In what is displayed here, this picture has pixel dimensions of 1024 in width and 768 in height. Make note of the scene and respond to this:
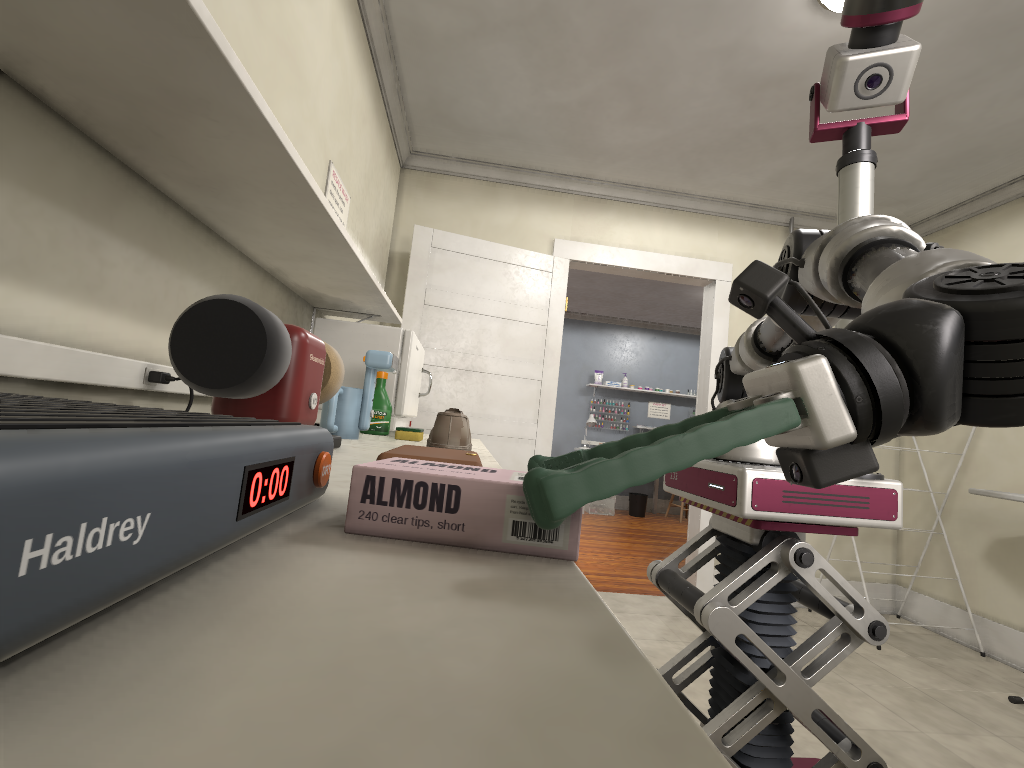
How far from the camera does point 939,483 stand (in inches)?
110.09

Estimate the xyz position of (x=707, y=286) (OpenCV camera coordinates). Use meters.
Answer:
(1.340, -0.669, 3.137)

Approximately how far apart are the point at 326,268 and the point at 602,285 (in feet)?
13.660

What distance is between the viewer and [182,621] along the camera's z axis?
127 millimetres

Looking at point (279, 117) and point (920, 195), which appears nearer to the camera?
point (279, 117)

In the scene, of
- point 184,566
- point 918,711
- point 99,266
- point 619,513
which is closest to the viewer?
point 184,566

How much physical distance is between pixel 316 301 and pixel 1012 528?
3.562m

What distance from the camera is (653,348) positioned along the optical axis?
20.872ft

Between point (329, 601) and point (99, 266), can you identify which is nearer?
point (329, 601)

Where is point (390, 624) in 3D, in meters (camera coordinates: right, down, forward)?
(-0.037, 0.073, 0.138)

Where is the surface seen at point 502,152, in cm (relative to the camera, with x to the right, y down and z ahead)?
(-5.7, -139.9, 276.4)

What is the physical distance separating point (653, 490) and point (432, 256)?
480.3cm

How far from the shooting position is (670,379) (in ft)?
20.829

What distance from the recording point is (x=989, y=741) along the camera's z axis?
1648 mm

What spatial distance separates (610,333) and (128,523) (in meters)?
6.408

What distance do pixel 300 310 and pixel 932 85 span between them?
2.750m

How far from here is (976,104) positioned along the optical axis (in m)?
2.036

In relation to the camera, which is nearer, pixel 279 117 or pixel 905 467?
pixel 279 117

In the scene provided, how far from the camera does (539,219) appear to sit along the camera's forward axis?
9.728 feet

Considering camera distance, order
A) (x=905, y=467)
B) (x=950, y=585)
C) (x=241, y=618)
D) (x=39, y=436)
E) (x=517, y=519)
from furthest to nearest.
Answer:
(x=905, y=467)
(x=950, y=585)
(x=517, y=519)
(x=241, y=618)
(x=39, y=436)

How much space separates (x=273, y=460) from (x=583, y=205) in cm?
309.5

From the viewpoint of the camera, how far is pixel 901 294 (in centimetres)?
29.5

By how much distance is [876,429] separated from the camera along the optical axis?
0.779 ft
